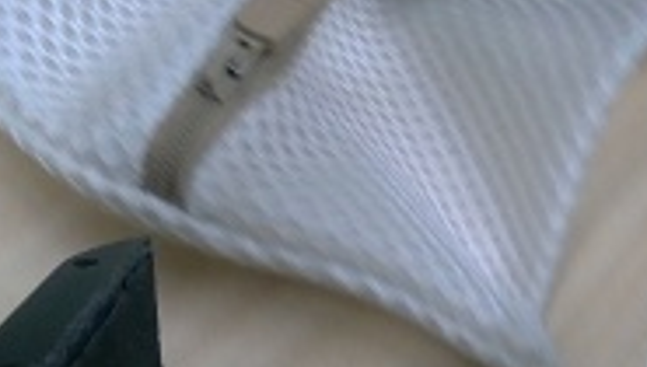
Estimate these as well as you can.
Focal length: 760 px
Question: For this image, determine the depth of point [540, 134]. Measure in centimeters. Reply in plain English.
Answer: Point [540, 134] is at a depth of 15.0 cm.

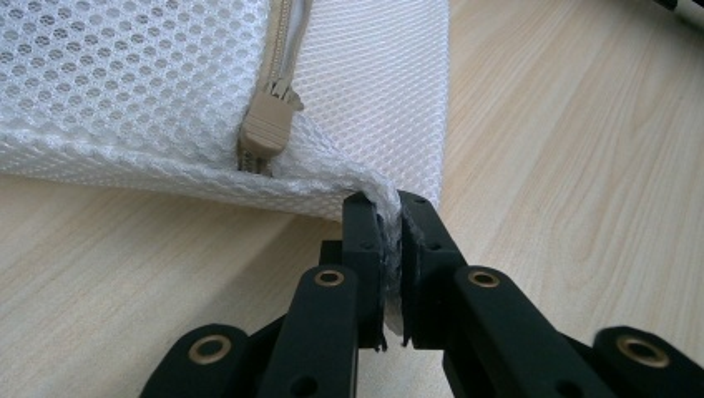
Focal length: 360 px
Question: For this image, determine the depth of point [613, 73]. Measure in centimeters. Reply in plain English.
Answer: Point [613, 73] is at a depth of 22.1 cm.

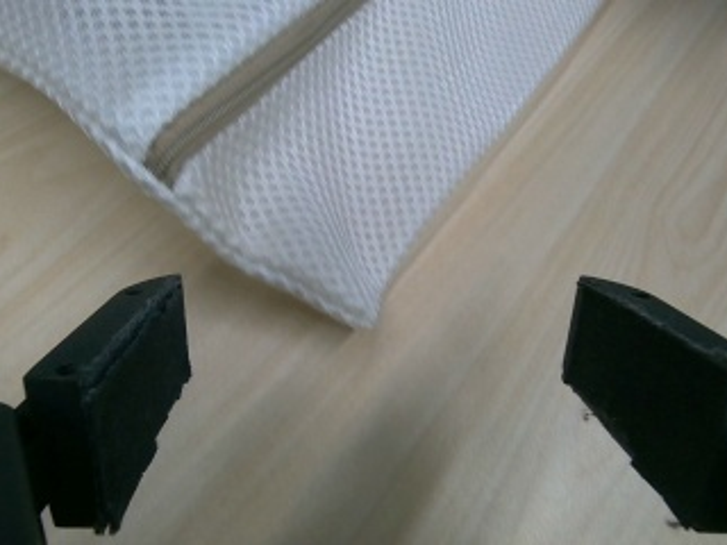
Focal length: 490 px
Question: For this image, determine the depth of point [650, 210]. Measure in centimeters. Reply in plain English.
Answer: Point [650, 210] is at a depth of 18.0 cm.

